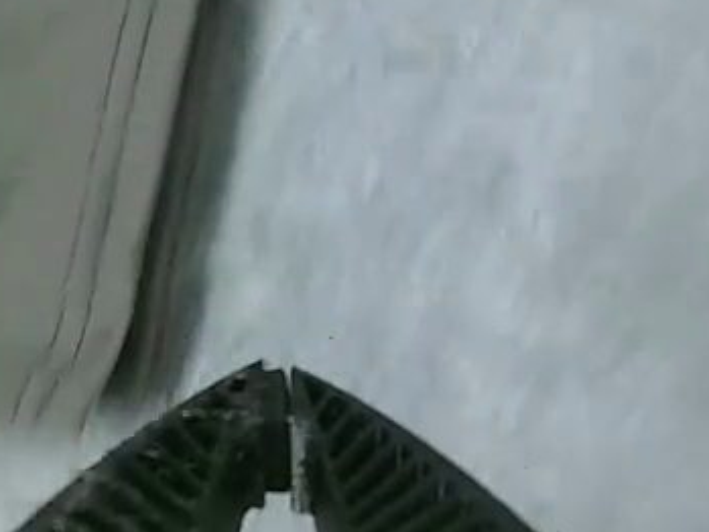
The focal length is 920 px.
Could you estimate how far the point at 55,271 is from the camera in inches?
10.42

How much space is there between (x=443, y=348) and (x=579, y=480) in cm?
5.8

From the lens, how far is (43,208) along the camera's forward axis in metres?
0.263

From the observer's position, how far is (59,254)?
264 mm

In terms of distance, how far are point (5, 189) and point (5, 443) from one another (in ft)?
0.239

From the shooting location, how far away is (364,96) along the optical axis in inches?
10.63

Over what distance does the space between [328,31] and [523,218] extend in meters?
0.080

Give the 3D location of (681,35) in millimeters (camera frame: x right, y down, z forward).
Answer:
(98, -69, 278)

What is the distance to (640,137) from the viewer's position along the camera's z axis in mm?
278

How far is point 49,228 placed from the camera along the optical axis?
264mm

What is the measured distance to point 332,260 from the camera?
0.271m

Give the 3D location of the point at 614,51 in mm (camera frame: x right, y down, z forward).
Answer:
(78, -64, 276)

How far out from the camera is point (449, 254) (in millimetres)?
274

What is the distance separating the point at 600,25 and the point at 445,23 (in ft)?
0.152

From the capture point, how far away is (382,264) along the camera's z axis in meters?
0.273

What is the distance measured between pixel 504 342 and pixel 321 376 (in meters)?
0.056

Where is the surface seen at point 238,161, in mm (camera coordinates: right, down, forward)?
(-34, -30, 267)
